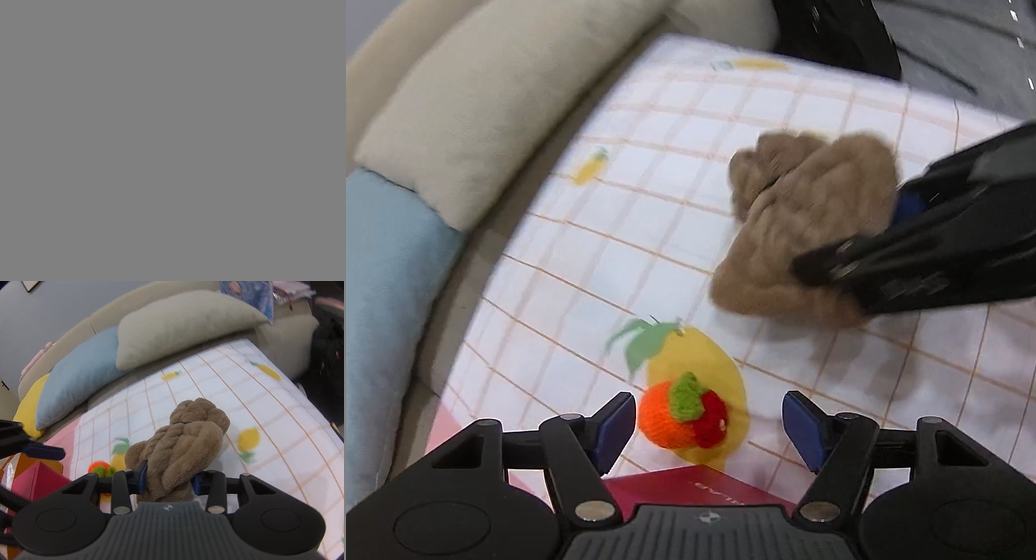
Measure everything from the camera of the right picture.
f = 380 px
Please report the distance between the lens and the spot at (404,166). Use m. 0.349 m
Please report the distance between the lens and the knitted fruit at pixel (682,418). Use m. 0.197 m
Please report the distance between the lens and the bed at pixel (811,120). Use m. 0.296 m
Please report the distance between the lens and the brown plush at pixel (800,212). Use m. 0.186 m
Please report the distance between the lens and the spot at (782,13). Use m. 0.621 m
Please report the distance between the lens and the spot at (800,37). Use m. 0.639 m
